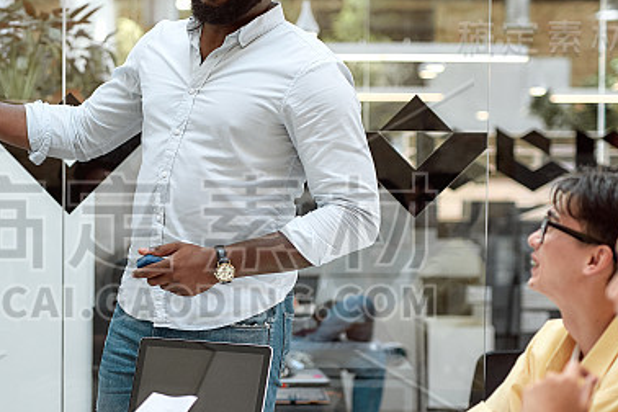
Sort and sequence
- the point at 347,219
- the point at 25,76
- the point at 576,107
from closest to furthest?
the point at 347,219
the point at 25,76
the point at 576,107

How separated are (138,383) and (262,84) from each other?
0.75 metres

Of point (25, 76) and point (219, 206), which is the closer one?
point (219, 206)

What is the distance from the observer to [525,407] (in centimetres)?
130

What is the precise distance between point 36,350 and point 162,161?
1.36 meters

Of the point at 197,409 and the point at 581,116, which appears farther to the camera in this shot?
the point at 581,116

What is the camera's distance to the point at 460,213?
13.1 feet

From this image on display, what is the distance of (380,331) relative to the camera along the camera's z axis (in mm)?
3970

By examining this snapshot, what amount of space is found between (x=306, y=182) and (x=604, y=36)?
7.23ft

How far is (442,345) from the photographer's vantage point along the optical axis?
4.03 meters

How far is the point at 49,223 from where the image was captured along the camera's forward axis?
3484mm

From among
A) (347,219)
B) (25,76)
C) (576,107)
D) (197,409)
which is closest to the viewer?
(197,409)

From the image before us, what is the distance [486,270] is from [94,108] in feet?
6.40

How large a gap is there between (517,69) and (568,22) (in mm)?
336

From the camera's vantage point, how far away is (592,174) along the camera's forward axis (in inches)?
69.6

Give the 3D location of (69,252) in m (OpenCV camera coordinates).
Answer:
(-0.80, 0.15, 3.52)

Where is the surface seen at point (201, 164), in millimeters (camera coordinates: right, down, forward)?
(-234, -91, 2342)

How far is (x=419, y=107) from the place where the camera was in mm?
3967

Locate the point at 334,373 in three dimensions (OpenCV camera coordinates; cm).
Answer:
(9, 62, 399)

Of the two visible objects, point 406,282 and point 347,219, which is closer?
point 347,219

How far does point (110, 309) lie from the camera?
3.55 m

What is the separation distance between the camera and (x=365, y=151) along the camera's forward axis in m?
2.37

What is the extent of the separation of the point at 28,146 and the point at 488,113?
2003 mm
